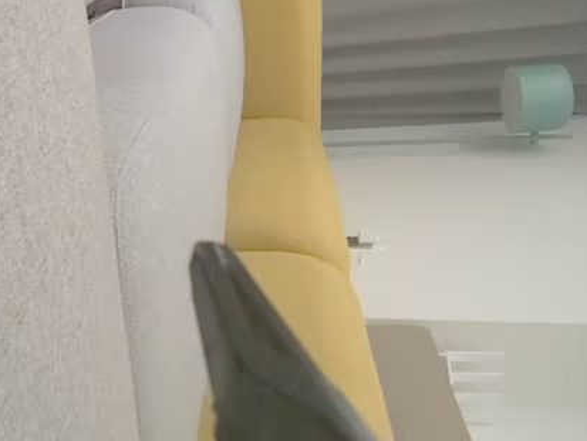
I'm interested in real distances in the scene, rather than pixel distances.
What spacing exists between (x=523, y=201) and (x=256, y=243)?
1449 millimetres

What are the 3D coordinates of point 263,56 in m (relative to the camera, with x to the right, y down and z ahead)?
(-0.117, -0.649, 2.866)

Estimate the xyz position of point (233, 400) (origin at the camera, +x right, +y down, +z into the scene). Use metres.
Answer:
(-0.007, 0.022, 0.086)

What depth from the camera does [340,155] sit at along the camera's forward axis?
3.527 metres

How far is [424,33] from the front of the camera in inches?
148.30

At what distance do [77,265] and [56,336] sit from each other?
0.154 ft

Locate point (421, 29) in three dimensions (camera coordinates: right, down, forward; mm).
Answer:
(589, -932, 3754)

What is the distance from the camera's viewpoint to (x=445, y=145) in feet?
11.911

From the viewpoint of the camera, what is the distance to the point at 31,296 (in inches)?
9.31

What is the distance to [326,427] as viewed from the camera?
0.078m

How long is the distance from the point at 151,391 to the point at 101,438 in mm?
396

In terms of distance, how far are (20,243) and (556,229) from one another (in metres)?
2.694

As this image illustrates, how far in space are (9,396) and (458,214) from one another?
274.8cm

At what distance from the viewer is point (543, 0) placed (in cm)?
374.6

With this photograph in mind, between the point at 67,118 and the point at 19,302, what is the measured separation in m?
0.101

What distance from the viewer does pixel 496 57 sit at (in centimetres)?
384.1

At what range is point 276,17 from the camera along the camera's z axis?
2820 mm

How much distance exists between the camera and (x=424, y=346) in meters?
2.047
